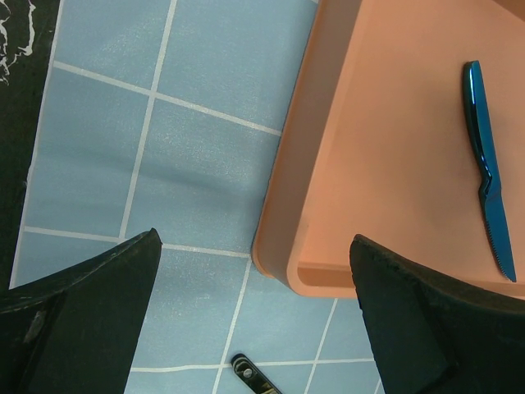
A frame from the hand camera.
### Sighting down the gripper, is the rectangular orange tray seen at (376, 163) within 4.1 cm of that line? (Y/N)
N.

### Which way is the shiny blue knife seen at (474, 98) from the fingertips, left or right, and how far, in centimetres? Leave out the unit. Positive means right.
15.8

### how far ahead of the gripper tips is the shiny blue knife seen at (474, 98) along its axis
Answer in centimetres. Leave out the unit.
12.3

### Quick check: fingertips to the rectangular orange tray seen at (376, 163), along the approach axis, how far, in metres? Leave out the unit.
0.076

